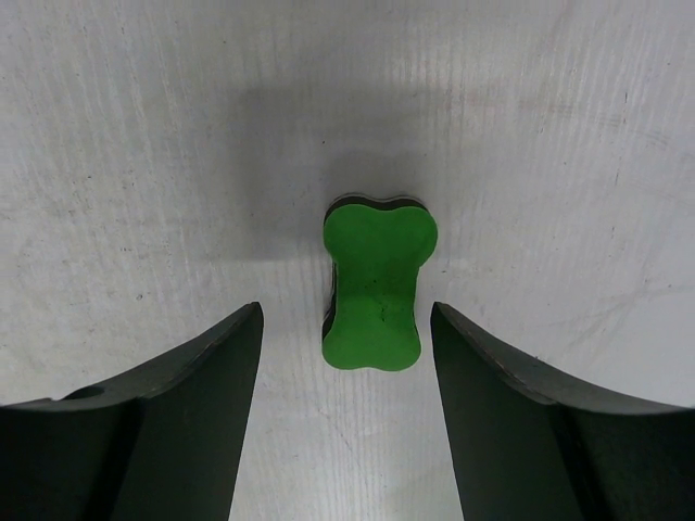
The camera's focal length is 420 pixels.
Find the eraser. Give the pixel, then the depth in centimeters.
(375, 288), 16 centimetres
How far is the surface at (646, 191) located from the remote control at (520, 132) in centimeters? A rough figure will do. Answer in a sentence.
I can't tell, because I don't see any remote control.
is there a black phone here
No.
